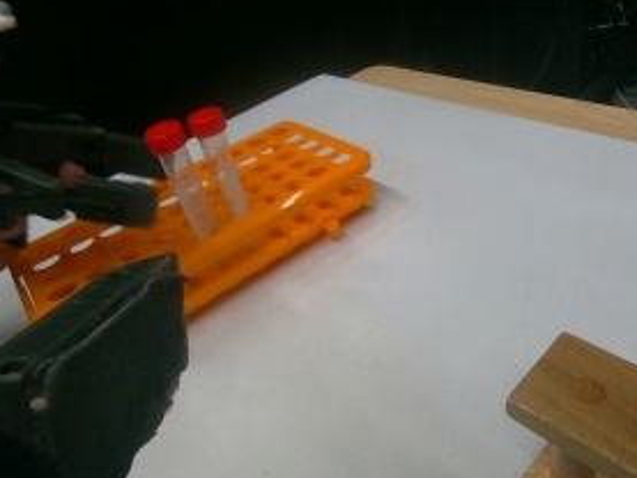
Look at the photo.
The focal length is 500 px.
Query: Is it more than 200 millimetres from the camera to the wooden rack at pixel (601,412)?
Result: Nope.
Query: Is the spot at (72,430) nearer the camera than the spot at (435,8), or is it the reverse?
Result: The spot at (72,430).
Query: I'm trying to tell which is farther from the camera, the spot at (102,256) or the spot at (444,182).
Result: The spot at (444,182).
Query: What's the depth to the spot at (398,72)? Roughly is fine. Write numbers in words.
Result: Six hundred eighty-six millimetres.
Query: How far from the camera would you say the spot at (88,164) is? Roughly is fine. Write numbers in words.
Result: Three hundred twenty-seven millimetres.
